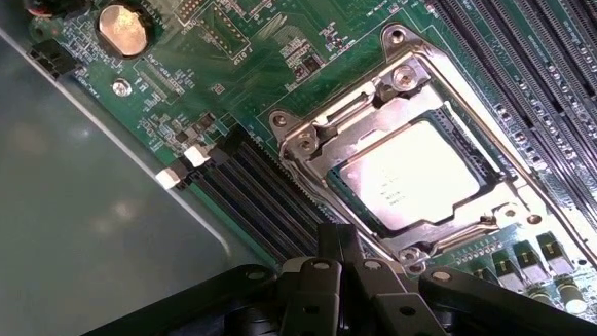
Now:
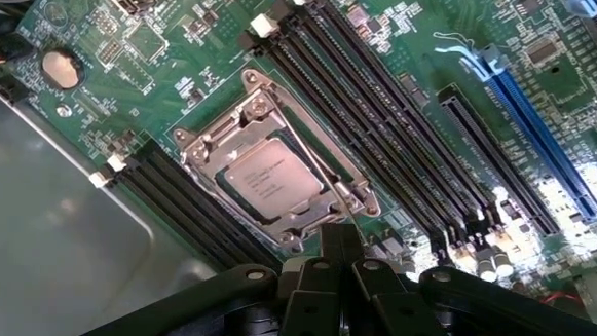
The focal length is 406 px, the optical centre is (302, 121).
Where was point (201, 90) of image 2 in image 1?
[319, 57]
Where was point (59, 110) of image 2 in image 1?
[115, 87]
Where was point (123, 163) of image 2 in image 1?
[206, 157]
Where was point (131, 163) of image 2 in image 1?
[215, 157]
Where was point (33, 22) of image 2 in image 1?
out of view
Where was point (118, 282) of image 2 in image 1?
hidden
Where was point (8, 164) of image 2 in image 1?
[53, 158]
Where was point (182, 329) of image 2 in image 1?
on the gripper
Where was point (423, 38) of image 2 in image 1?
out of view
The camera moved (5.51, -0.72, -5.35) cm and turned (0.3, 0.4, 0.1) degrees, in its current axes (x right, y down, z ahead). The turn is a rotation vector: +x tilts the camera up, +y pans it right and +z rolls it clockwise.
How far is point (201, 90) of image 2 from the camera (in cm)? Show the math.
Match in image 1: (319, 57)
Lens distortion: small
Corrected for the turn = (319, 57) rotated by (-0.3, -0.4, -0.1) degrees = (316, 59)
Disparity in x = 316 - 201 = 115 px
Pixels from centre = 316 - 302 = 14 px
Depth = (focal length · move right - pixels from centre · move ahead) / disparity = (406 · 5.51 - 14 · (-5.35)) / 115 = (2237.06 - (-74.9)) / 115 = 2311.96 / 115 = 20.1 cm
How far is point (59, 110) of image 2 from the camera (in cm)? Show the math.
Match in image 1: (115, 87)
Lens distortion: small
Corrected for the turn = (115, 87) rotated by (-0.3, -0.4, -0.1) degrees = (112, 89)
Disparity in x = 112 - 59 = 53 px
Pixels from centre = 112 - 302 = -190 px
Depth = (focal length · move right - pixels from centre · move ahead) / disparity = (406 · 5.51 - (-190) · (-5.35)) / 53 = (2237.06 - 1016.5) / 53 = 1220.56 / 53 = 23.0 cm
